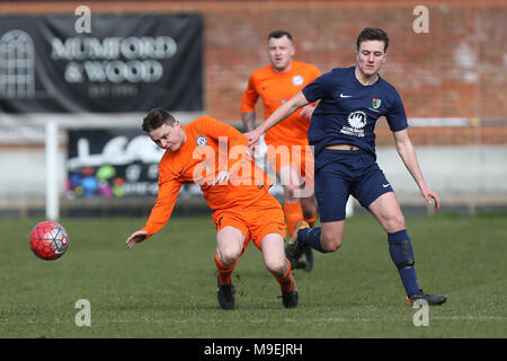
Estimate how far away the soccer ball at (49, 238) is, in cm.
1492.2
